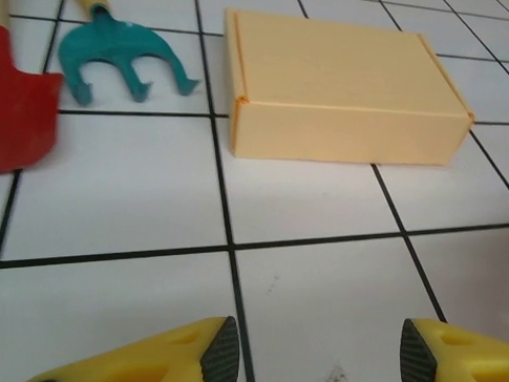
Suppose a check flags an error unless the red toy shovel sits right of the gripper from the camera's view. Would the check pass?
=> no
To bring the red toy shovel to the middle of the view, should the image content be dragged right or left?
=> right
